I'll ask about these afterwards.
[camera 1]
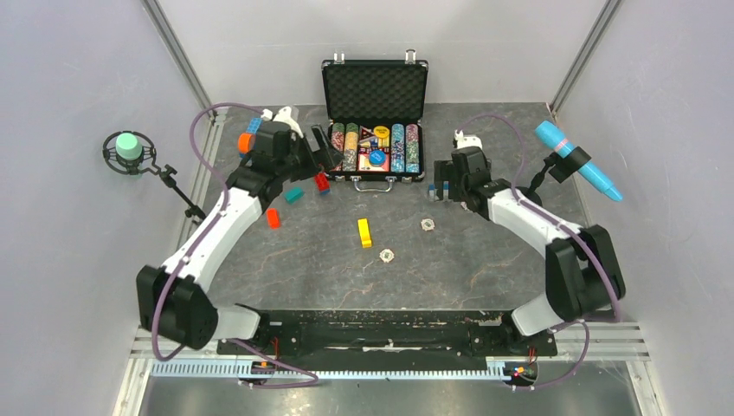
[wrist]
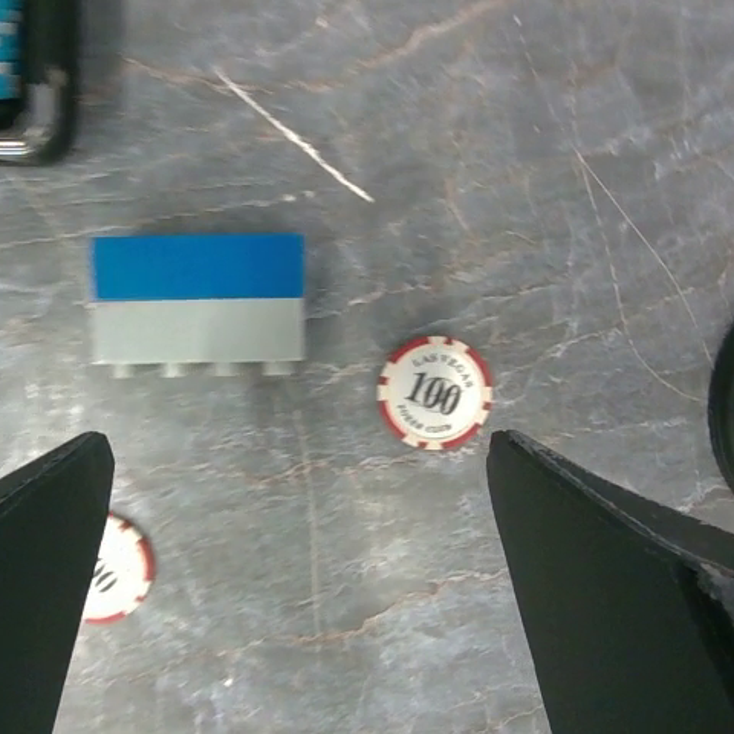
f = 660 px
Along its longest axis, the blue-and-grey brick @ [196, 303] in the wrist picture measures 65 mm.
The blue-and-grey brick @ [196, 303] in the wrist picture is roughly 39 mm across.
